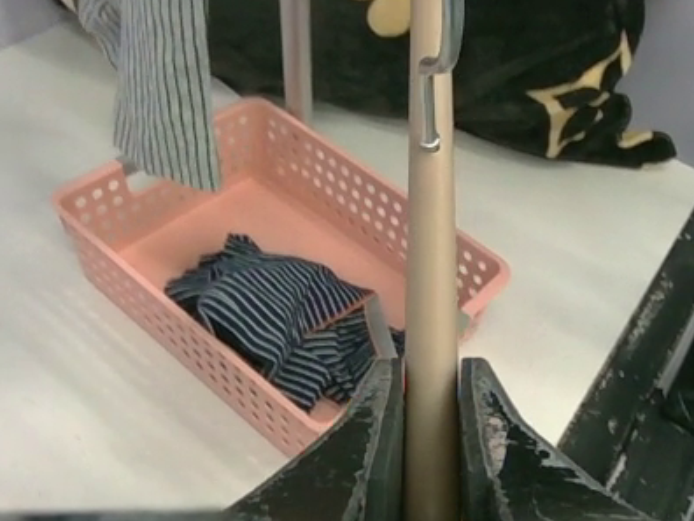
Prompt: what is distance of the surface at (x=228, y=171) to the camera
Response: roughly 0.716 m

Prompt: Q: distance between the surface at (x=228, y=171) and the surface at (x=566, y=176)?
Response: roughly 0.350 m

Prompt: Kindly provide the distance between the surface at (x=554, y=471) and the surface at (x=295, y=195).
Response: roughly 0.644 m

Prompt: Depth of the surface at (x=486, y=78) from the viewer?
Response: roughly 0.737 m

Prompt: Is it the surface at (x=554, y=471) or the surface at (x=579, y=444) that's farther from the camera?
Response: the surface at (x=579, y=444)

